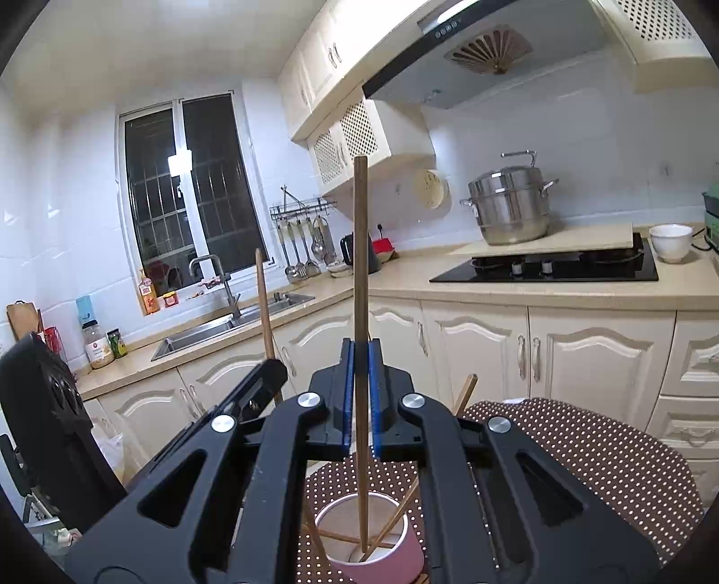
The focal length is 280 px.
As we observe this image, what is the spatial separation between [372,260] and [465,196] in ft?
1.971

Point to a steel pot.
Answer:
(512, 206)

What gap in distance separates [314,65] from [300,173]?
751mm

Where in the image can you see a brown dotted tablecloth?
[584, 449]

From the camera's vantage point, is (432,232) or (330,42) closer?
(330,42)

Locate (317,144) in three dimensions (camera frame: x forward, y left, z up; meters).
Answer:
(1.673, 0.286, 0.879)

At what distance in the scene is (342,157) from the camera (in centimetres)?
150.7

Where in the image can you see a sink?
[216,333]

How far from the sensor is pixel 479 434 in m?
0.066

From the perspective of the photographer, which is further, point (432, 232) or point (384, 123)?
point (432, 232)

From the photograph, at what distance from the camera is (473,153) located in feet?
3.831

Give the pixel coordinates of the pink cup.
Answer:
(373, 539)

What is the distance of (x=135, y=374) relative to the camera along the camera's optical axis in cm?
75.5

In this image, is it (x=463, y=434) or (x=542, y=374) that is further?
(x=542, y=374)

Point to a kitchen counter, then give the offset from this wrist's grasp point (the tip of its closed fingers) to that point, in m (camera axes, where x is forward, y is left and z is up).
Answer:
(539, 291), offset (0.451, -0.438, 0.000)

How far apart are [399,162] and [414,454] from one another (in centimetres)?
147.0

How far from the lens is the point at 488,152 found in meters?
1.103

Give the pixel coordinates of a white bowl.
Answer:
[671,242]

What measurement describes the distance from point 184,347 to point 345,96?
1.468 m

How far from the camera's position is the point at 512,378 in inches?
27.59

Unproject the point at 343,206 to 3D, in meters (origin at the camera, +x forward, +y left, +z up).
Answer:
(1.913, 0.124, 0.496)

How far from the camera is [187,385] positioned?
0.870 meters

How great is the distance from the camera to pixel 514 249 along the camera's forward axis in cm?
73.5
